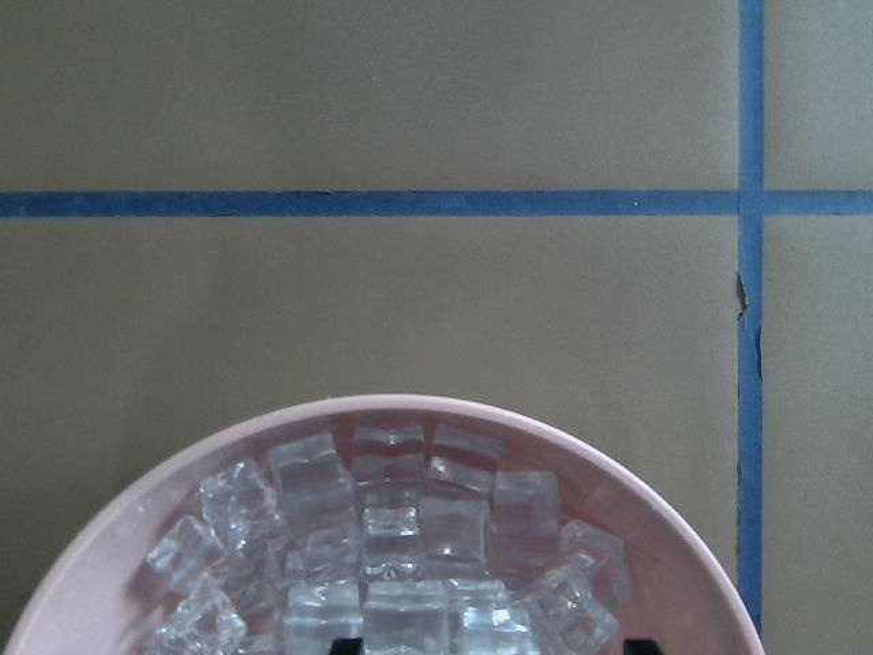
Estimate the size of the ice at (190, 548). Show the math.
True size ≈ 2.1 cm
Edge pixels: (163, 577), (209, 528)
Size in the image = √((209 - 163)² + (577 - 528)²) = 67 px
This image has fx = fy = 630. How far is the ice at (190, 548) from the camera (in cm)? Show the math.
Distance = focal length × true size / size in the image = 630 × 2.1 / 67 = 19.7 cm
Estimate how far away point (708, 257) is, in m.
0.26
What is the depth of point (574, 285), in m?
0.26
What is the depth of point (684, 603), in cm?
18.4
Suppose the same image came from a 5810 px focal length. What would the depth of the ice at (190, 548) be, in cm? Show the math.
Distance = focal length × true size / size in the image = 5810 × 2.1 / 67 = 182.1 cm
